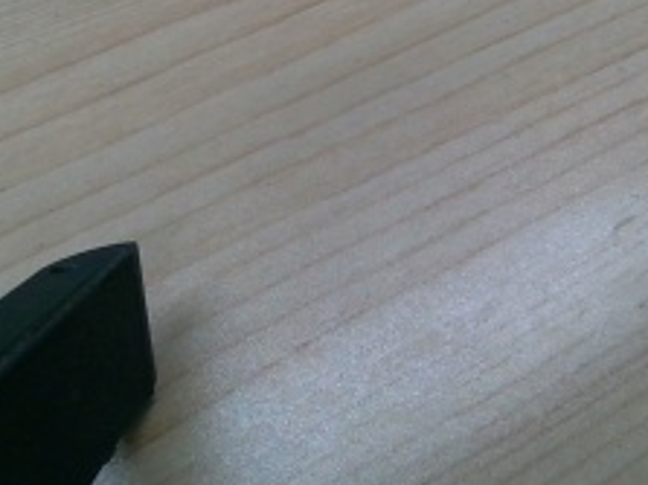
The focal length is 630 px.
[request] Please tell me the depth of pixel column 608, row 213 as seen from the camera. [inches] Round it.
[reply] around 4 in
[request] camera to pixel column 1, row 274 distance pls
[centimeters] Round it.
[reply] around 10 cm
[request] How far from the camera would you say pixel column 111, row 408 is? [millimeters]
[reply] around 71 mm
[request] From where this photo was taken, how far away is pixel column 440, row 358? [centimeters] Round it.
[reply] around 9 cm
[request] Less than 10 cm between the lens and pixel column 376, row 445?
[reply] yes
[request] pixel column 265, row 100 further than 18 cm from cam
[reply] no
